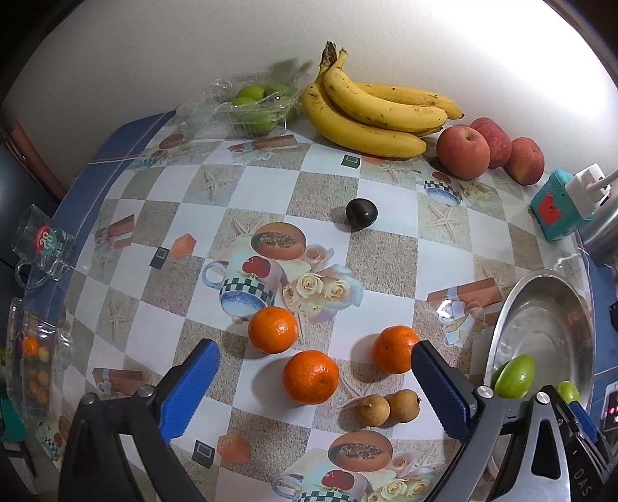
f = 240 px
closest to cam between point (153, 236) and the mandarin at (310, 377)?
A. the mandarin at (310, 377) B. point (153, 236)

A

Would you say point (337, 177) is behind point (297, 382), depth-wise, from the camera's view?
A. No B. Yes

B

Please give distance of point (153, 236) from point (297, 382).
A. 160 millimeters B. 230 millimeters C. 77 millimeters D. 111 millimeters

B

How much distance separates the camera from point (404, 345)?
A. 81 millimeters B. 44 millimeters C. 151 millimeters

C

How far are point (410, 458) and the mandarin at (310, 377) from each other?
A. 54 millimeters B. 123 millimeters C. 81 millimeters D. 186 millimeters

B

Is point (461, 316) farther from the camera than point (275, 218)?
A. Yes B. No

B

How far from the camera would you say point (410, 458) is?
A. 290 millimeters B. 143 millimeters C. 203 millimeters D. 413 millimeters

B

